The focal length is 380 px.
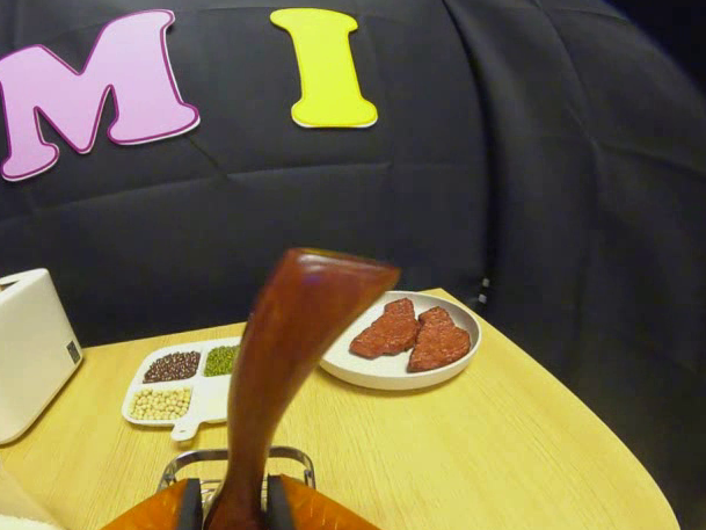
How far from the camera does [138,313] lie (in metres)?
0.550

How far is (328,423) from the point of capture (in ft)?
0.976

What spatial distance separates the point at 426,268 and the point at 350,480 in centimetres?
56.1

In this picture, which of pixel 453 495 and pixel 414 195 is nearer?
pixel 453 495

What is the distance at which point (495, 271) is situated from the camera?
31.63 inches

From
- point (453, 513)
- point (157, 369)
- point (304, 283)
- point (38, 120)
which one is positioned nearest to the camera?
point (304, 283)

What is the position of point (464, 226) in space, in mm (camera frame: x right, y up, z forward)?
(238, 95, 760)

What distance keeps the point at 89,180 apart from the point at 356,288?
0.587 meters

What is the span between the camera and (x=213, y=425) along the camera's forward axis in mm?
291

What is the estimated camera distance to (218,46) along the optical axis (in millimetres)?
510

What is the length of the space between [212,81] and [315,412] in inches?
22.44

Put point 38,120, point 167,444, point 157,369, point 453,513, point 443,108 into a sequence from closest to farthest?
1. point 453,513
2. point 167,444
3. point 157,369
4. point 38,120
5. point 443,108

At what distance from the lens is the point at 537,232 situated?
2.295 ft

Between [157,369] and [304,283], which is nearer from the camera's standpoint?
[304,283]

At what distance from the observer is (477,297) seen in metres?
0.821

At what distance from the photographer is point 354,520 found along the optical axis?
91mm

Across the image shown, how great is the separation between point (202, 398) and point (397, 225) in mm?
499

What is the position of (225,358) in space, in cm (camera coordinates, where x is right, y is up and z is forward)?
(-14.3, -12.1, 39.3)

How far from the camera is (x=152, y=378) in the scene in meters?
0.353

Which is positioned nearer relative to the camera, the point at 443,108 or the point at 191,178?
the point at 191,178

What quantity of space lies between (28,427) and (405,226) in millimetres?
691

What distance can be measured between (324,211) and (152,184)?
11.34 inches

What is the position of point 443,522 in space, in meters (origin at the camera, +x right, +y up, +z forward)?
(0.078, -0.180, 0.187)
